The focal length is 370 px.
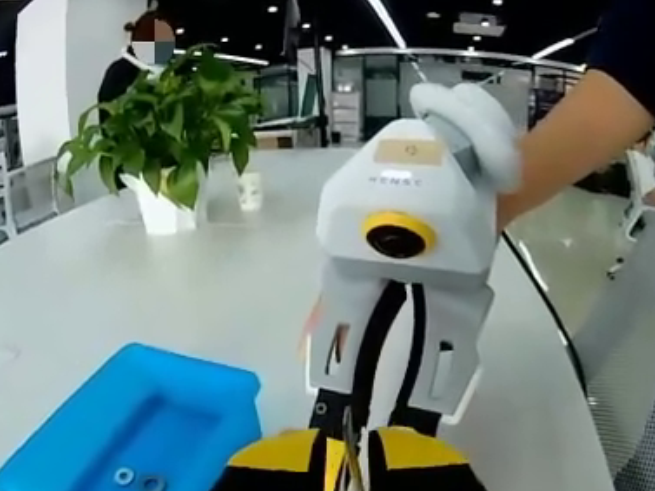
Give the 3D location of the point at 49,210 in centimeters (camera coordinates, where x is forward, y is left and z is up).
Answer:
(198.7, 191.3, 26.8)

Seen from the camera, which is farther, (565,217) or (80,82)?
(565,217)

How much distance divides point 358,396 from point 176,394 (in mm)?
170

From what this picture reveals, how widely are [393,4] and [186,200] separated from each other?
496.8 centimetres

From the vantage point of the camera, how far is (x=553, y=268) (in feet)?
7.086

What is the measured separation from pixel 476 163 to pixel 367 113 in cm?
564.0

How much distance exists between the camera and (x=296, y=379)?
0.956 ft

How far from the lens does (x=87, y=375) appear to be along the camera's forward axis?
0.933 feet

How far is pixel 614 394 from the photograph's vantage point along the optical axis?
22.2 centimetres

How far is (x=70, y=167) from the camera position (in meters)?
0.489

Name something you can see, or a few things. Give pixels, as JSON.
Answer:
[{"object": "potted plant", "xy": [171, 134]}]

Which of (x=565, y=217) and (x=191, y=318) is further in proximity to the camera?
(x=565, y=217)

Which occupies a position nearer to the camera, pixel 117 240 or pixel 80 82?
pixel 117 240

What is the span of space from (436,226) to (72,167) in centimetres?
60.2

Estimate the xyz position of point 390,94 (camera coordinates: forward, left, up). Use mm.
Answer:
(5222, -931, 2320)

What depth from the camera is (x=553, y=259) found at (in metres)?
2.279

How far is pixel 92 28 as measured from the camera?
2303 mm

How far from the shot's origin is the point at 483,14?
417.2cm
